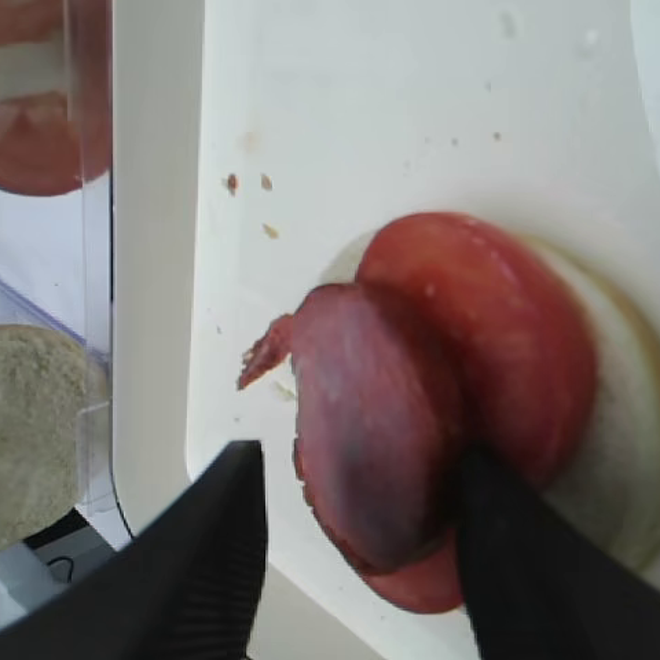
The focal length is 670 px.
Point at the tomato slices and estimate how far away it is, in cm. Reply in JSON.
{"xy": [517, 345], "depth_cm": 11.9}
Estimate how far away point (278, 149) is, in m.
0.184
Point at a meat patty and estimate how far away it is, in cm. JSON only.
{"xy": [367, 428], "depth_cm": 11.9}
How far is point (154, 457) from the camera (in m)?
0.241
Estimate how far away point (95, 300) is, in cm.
27.1
